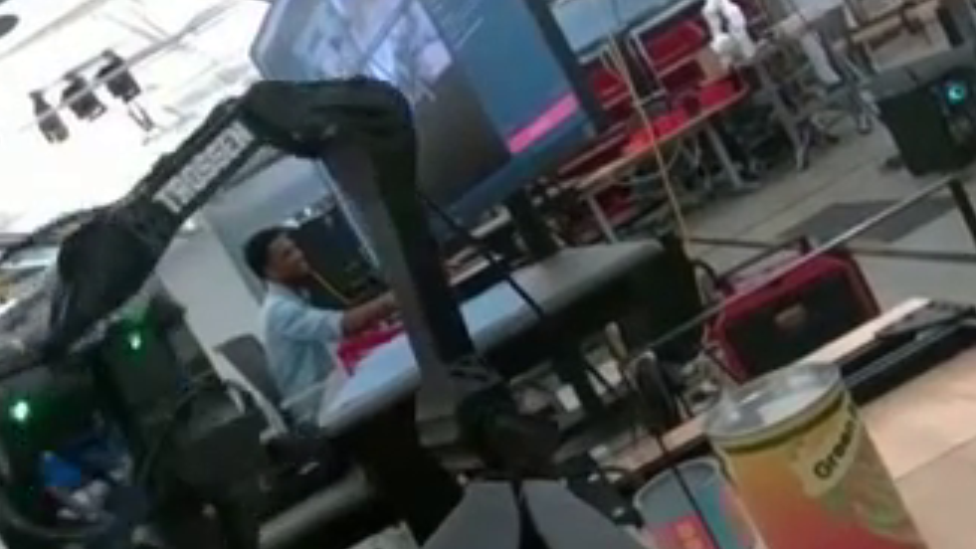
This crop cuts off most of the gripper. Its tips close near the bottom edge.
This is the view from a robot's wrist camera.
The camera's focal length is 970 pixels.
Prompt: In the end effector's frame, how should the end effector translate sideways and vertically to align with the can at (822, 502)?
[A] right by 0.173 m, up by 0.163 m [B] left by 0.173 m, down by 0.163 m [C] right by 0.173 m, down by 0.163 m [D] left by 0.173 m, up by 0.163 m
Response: C

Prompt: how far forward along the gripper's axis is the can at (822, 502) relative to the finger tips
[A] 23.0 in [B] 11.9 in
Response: B

